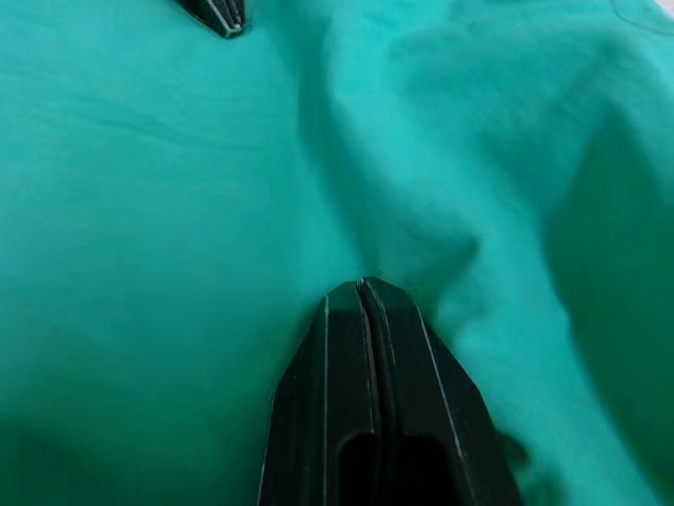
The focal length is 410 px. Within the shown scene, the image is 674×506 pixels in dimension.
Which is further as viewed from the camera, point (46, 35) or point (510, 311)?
point (46, 35)

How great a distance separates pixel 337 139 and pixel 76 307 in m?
0.07

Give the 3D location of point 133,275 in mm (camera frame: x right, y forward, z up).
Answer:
(-44, 90, -5)

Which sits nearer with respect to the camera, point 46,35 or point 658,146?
point 658,146

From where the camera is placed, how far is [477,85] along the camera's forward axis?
3.88 inches

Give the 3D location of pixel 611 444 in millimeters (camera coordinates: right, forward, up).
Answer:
(49, 72, -34)

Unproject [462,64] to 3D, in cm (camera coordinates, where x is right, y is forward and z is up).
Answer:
(3.2, 10.2, 4.7)

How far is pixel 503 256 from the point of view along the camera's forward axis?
0.09m

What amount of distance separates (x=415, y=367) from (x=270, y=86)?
9.0 cm

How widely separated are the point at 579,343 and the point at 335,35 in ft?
0.32

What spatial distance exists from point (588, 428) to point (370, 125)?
0.08 meters

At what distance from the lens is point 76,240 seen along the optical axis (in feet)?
0.30

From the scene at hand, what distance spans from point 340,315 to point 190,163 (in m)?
0.06

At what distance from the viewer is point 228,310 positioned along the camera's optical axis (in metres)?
0.09

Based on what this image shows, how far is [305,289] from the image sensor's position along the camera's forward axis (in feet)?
0.30

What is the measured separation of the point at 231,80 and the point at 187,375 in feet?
0.28

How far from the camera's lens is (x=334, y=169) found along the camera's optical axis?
10.0cm

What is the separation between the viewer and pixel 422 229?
0.289 feet

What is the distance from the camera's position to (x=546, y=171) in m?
0.09

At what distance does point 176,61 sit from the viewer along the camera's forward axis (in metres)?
0.12

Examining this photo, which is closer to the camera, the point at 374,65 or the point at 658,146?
the point at 658,146
